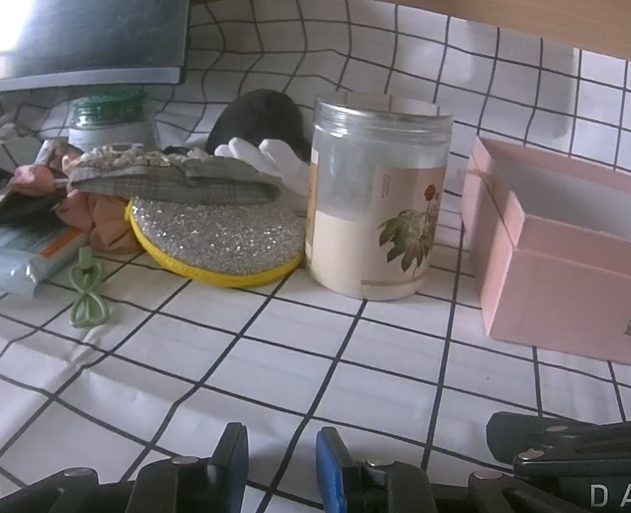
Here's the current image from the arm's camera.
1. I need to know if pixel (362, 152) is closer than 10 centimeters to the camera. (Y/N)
N.
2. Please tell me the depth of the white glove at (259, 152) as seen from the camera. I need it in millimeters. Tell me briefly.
The white glove at (259, 152) lies at roughly 349 millimeters from the camera.
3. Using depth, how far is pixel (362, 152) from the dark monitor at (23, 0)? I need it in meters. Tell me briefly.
A straight line from pixel (362, 152) to the dark monitor at (23, 0) would be 0.447 meters long.
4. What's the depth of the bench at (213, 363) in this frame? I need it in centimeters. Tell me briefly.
In this image, the depth of the bench at (213, 363) is roughly 20.5 centimeters.
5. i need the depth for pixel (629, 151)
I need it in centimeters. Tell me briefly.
The camera is separated from pixel (629, 151) by 39.6 centimeters.
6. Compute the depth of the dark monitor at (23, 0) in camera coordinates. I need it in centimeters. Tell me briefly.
Seen from the camera, the dark monitor at (23, 0) lies at a depth of 41.3 centimeters.
